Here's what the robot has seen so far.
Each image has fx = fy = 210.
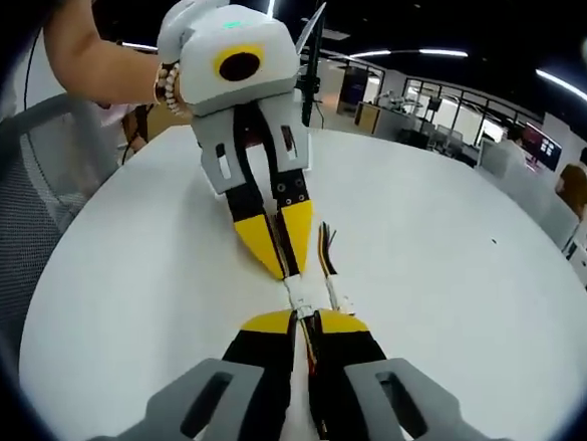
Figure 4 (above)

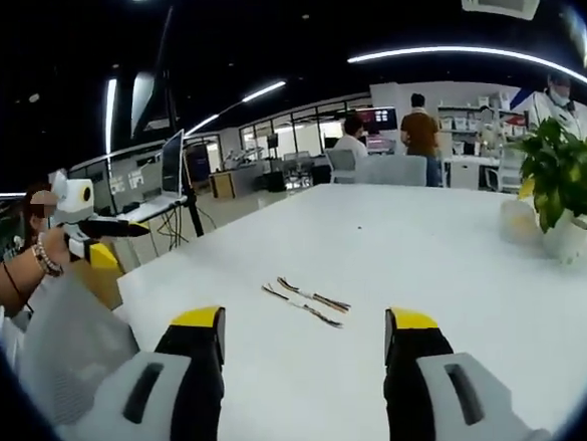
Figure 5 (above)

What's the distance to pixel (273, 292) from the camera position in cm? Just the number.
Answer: 37.4
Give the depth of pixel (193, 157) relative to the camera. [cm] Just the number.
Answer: 543.9
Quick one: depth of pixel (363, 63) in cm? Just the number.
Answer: 359.5
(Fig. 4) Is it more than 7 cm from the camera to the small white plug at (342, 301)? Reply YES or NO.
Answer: YES
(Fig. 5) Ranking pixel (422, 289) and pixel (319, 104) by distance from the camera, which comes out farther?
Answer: pixel (319, 104)
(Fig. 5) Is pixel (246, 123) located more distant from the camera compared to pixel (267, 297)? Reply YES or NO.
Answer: YES
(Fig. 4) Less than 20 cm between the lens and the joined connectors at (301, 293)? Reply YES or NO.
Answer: YES
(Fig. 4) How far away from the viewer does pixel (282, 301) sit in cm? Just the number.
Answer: 13.3
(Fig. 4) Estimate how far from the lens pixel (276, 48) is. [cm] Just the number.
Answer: 8.7
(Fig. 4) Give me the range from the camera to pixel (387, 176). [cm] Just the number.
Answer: 34.8
